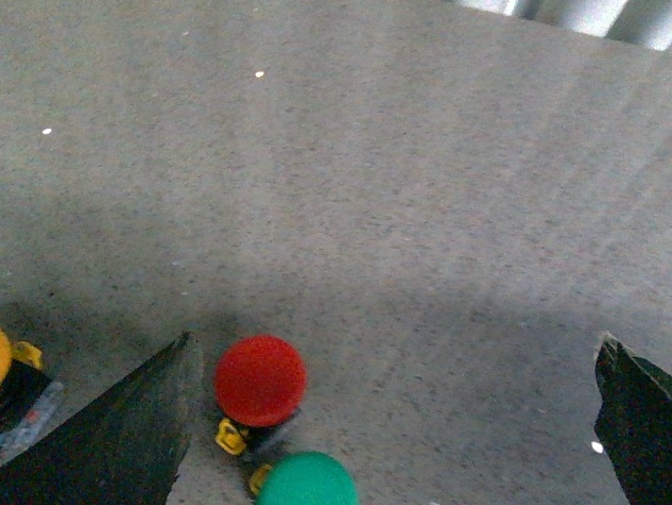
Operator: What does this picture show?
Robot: A gripper's dark fingers are above a speckled grey-brown surface, with a red round-topped object, a green one and part of a yellow one near the bottom left.
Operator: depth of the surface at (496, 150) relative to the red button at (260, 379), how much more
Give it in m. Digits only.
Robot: 0.21
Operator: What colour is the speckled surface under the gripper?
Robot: The surface is greyish brown with pale specks.
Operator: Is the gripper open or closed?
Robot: Open
